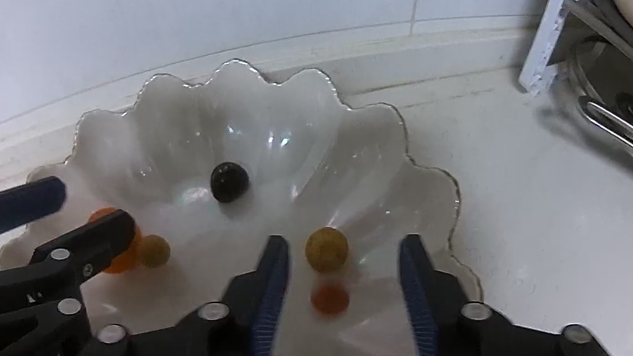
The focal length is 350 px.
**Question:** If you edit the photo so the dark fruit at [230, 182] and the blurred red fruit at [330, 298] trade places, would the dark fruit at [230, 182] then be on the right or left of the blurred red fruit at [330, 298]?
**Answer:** Right

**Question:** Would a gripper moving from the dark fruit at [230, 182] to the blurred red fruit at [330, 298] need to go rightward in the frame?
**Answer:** Yes

